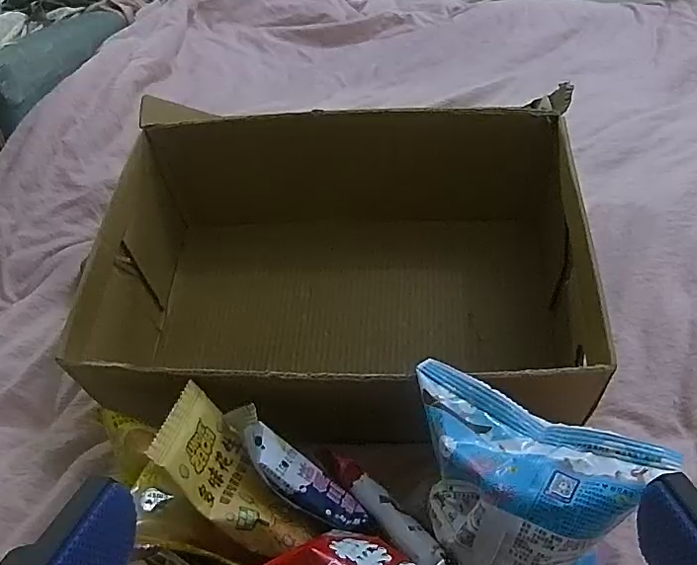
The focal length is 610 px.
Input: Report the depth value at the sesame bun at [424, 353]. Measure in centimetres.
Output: no sesame bun in view
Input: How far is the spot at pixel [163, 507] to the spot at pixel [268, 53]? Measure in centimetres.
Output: about 89.8 cm
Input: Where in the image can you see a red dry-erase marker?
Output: not found
